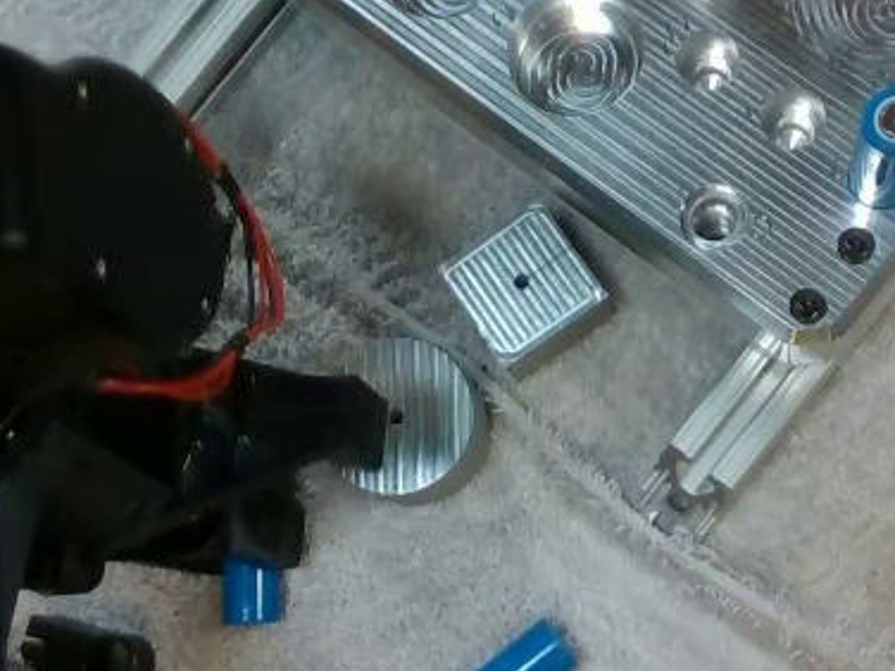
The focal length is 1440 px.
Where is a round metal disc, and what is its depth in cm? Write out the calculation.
Position in the image: (410, 417)
Endpoints: (413, 499), (420, 342)
Apparent span = sqrt((420 - 413)**2 + (499 - 342)**2) = 157 px
Actual span ~ 4.9 cm
Depth = focal length * actual span / apparent span = 1440 * 4.9 / 157 = 44.9 cm
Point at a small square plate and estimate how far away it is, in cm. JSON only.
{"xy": [524, 286], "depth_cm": 44.8}
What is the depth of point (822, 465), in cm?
45.4
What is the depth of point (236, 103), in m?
0.502
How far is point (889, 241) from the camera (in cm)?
40.7
